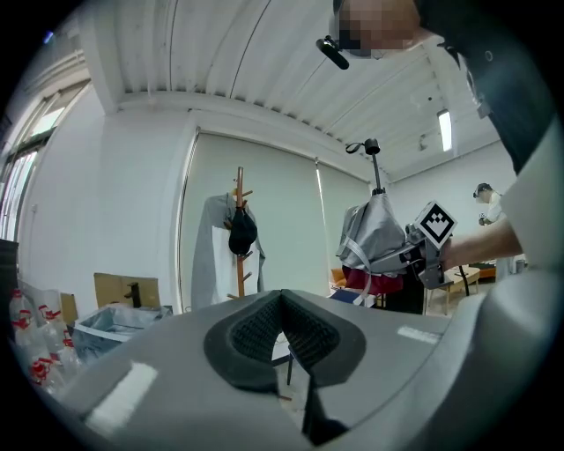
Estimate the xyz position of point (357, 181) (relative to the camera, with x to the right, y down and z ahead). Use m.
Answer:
(1.649, -0.970, 2.649)

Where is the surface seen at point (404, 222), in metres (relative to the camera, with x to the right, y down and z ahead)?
(3.240, -0.084, 2.838)

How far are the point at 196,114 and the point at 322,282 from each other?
8.397 ft

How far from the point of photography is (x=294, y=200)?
1.687 m

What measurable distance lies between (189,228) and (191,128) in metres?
1.023

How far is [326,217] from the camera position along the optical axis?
191.3 cm

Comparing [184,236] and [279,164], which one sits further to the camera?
[279,164]

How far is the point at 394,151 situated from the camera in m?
2.127

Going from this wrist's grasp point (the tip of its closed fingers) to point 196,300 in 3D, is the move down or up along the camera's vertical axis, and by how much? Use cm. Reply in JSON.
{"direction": "down", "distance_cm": 24.7}

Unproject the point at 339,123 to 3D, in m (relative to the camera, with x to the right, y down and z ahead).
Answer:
(0.871, -1.565, 1.657)

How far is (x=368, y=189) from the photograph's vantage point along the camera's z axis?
2872 millimetres

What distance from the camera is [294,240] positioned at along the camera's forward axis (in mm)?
1573

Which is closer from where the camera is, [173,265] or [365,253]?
[365,253]

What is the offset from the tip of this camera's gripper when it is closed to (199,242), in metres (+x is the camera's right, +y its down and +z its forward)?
(-0.352, 0.018, 0.386)

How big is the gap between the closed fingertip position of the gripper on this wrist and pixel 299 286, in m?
1.549

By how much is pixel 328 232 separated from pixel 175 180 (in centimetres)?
188.3

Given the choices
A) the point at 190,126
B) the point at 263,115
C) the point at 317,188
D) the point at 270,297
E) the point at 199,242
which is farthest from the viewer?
the point at 317,188

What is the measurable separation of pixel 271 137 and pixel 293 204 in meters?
0.955

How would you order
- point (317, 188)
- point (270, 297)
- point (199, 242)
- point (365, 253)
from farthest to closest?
point (317, 188)
point (199, 242)
point (365, 253)
point (270, 297)

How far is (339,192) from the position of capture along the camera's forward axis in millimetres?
2206

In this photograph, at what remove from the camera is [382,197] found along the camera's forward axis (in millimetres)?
250

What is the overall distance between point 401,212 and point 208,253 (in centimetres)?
431.7

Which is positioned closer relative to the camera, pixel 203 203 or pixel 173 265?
pixel 173 265

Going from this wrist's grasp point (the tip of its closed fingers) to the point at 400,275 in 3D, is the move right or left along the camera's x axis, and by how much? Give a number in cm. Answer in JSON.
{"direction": "right", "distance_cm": 25.2}

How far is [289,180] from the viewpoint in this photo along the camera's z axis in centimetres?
171.2

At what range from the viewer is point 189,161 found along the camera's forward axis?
1132 mm

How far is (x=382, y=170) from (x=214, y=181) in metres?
4.011
